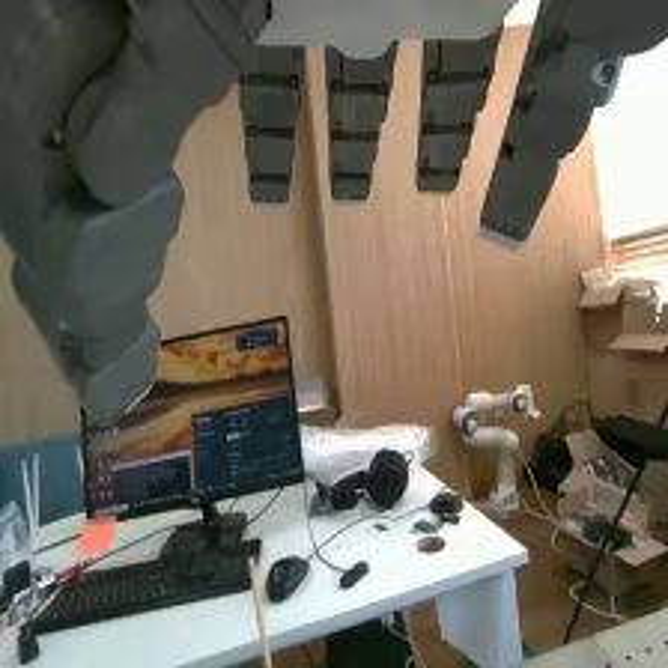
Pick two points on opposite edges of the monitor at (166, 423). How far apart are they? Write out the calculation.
Real size ~ 50.9 cm
Edges: (85, 435), (292, 405)
Size in pixels = sqrt((292 - 85)**2 + (435 - 405)**2) = 209 px
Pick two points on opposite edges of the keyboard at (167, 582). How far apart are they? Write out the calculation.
Real size ~ 40.2 cm
Edges: (47, 607), (246, 566)
Size in pixels = sqrt((246 - 47)**2 + (607 - 566)**2) = 203 px
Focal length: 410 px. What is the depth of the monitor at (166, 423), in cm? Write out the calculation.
Distance from the camera = focal length * real size / size in pixels = 410 * 50.9 / 209 = 99.9 cm
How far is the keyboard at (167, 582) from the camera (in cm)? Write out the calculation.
Distance from the camera = focal length * real size / size in pixels = 410 * 40.2 / 203 = 81.2 cm
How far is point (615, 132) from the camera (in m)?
2.922
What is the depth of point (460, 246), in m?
2.756
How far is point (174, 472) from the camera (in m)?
0.990
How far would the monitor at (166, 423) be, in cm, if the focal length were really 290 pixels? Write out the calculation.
Distance from the camera = focal length * real size / size in pixels = 290 * 50.9 / 209 = 70.6 cm
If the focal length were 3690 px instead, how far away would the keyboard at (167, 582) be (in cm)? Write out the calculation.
Distance from the camera = focal length * real size / size in pixels = 3690 * 40.2 / 203 = 730.7 cm
